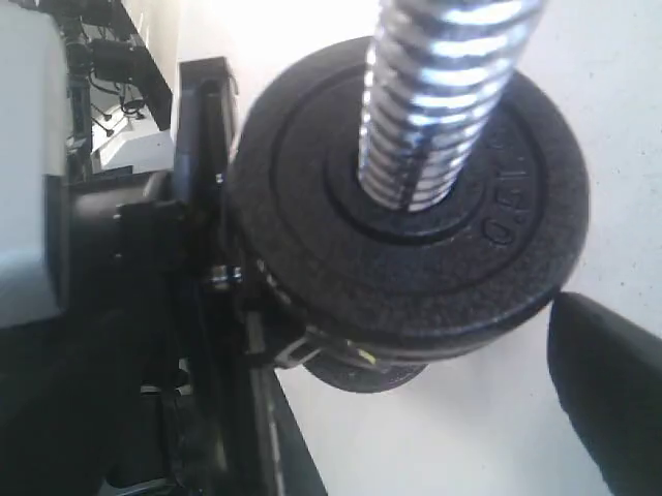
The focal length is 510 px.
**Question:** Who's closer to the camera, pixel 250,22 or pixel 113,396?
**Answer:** pixel 113,396

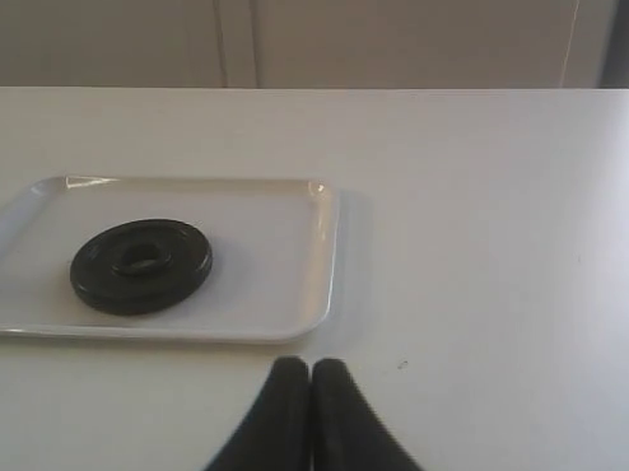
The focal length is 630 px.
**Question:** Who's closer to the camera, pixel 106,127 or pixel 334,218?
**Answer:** pixel 334,218

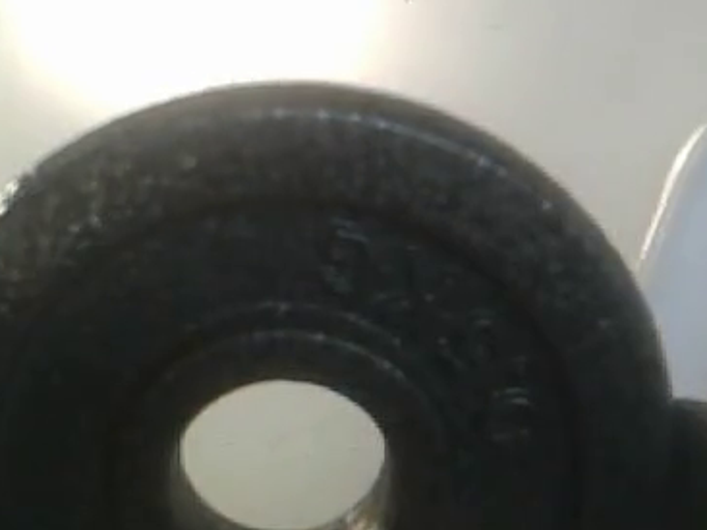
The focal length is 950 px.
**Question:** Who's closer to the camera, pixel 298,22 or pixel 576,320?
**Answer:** pixel 576,320

